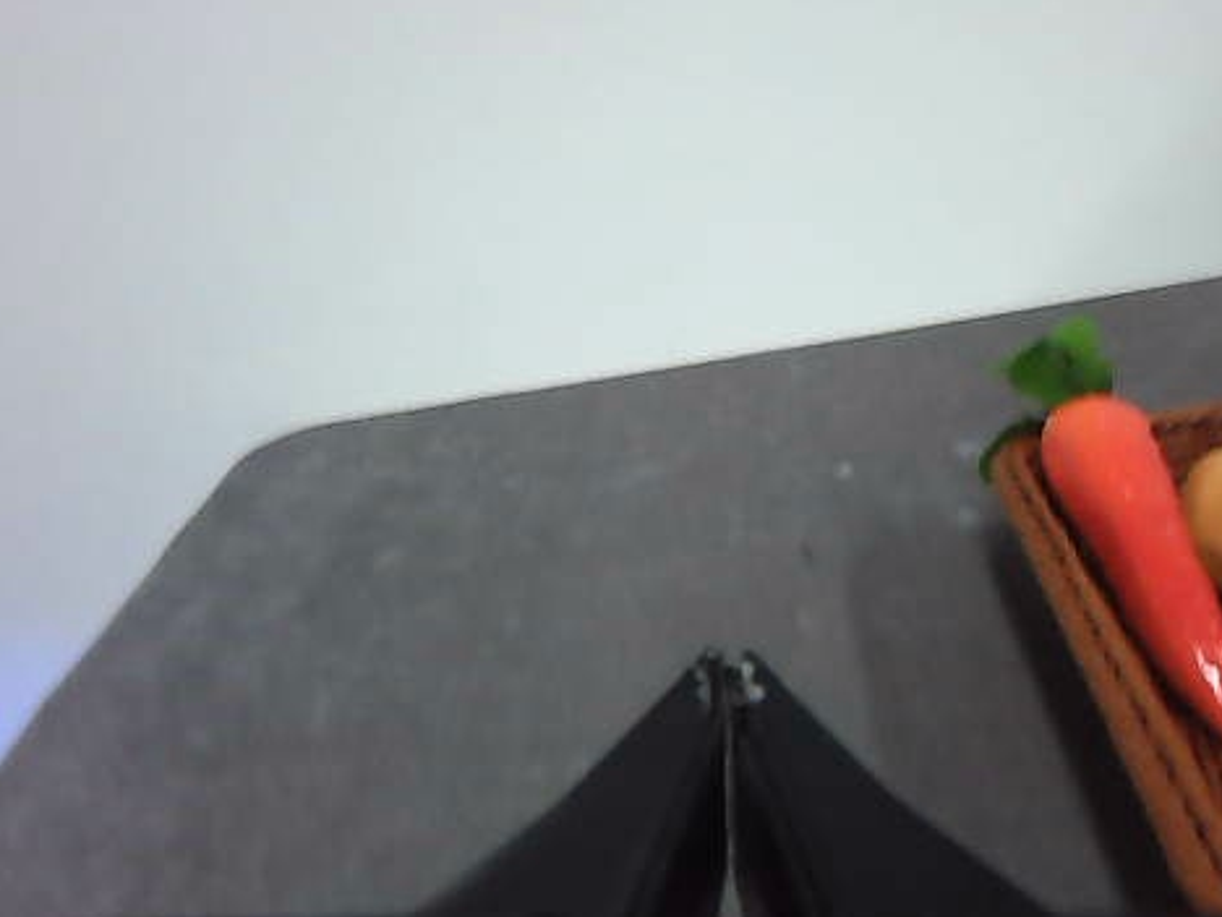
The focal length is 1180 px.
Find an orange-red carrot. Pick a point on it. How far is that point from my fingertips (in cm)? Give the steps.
Where the fingertips would meet: pixel (726, 693), depth ≈ 13.3 cm
Orange-red carrot: pixel (1144, 557), depth ≈ 39.1 cm
Forward = object depth − fingertip depth = 39.1 − 13.3 = 25.8 cm
Right of the fingertips ≈ 13.7 cm
Down from the fingertips ≈ 0.7 cm
Straight-line distance = √(forward² + right² + down²) = √(25.8² + 13.7² + 0.7²) = 29.2 cm
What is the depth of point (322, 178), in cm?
69.4
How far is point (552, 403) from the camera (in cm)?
73.9
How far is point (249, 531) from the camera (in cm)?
63.7
